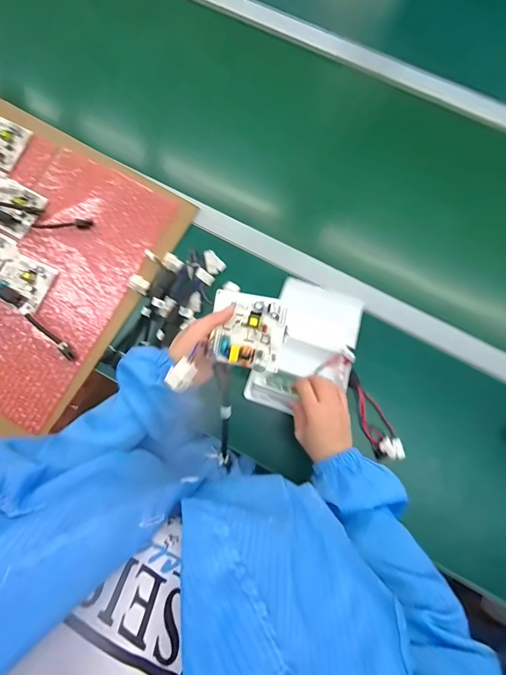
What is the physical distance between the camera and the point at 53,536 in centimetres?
22.8

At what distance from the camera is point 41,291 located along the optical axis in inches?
23.31

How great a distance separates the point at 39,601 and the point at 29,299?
0.518 meters

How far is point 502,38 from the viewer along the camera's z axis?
1.055 meters

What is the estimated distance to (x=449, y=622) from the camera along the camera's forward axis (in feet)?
1.100

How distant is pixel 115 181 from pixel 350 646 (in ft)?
2.221

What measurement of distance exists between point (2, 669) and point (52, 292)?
20.92 inches

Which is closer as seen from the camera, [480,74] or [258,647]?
[258,647]

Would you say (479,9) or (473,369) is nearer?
(473,369)

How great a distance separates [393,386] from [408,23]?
1.157 m

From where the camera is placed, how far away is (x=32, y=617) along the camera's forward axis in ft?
0.596

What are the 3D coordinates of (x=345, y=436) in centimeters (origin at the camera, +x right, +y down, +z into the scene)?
(11.8, 12.4, 46.1)

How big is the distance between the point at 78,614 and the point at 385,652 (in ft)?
0.590

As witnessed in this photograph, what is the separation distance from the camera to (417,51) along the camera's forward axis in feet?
3.819

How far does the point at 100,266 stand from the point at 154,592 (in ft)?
1.665

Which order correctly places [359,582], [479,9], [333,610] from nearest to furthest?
1. [333,610]
2. [359,582]
3. [479,9]

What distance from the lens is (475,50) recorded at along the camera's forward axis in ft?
3.609

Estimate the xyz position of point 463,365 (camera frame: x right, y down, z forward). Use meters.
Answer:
(0.386, 0.051, 0.666)

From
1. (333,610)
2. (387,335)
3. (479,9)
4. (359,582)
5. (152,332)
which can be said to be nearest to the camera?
(333,610)

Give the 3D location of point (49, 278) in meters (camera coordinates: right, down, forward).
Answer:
(-0.339, -0.100, 0.590)

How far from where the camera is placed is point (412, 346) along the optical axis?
0.761m

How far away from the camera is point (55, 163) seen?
2.083 feet

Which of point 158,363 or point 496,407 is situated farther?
point 496,407
